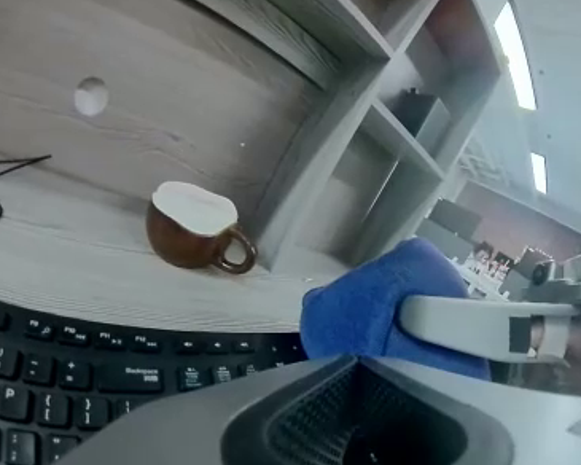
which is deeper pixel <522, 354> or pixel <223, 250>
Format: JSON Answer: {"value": "pixel <223, 250>"}
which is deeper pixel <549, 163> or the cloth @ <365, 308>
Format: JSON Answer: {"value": "pixel <549, 163>"}
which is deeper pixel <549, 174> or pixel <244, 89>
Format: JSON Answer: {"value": "pixel <549, 174>"}
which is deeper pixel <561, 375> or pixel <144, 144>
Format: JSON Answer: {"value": "pixel <144, 144>"}
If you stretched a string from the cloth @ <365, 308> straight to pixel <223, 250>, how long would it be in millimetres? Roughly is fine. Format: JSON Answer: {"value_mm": 190}
